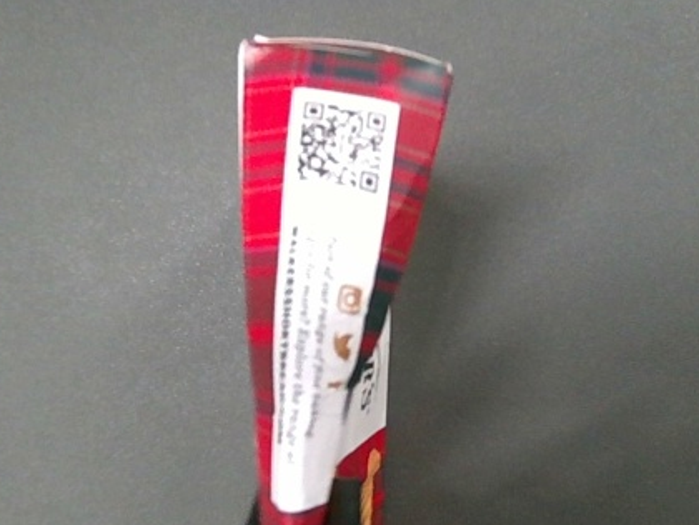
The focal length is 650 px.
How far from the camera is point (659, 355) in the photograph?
211 millimetres

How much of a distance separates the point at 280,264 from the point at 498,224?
12.7cm

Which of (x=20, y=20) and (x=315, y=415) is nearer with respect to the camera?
(x=315, y=415)

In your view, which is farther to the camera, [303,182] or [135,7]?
[135,7]

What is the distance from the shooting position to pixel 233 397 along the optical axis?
21.7 centimetres

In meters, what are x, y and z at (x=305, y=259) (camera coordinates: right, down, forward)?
(-0.007, 0.000, 0.107)

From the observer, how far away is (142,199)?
0.224 meters

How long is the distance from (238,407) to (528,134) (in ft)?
0.440

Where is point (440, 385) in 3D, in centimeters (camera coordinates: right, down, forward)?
(3.0, 4.1, 21.4)

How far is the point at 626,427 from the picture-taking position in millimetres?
210

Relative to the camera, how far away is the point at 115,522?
216 millimetres

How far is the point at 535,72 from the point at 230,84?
0.104 meters

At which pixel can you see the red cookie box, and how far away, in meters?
[335,274], 0.107 meters

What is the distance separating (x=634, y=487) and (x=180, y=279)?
6.59 inches

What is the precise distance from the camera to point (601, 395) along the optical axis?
21.1 cm

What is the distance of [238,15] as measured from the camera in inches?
8.94

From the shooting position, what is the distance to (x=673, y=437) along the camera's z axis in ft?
0.686
